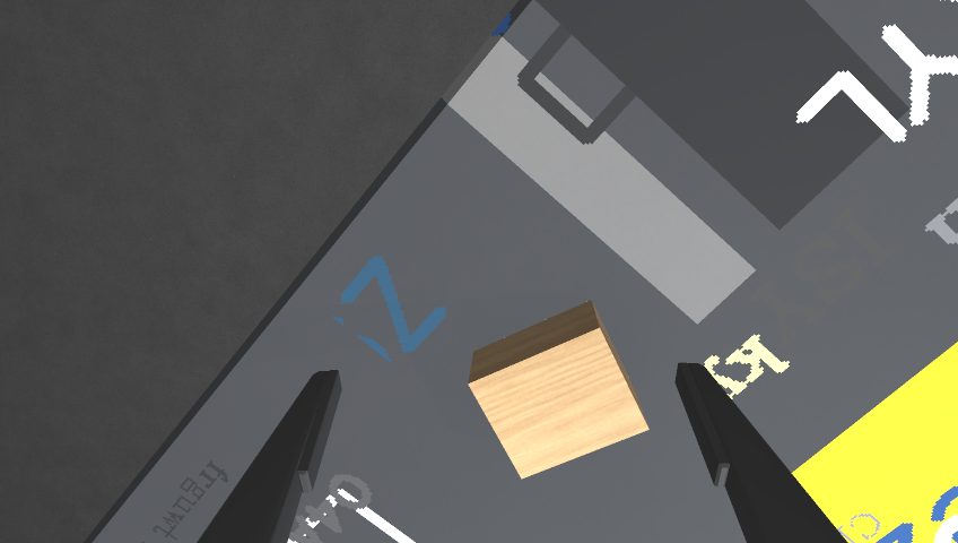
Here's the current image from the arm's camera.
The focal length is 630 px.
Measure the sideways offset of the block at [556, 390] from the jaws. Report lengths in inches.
right 0.4
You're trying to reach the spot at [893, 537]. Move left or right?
right
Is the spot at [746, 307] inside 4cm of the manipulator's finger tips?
nope
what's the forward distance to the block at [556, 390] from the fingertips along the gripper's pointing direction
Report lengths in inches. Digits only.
0.3
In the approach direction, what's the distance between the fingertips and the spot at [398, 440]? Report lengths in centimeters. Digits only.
2.0
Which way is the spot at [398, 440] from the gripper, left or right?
left
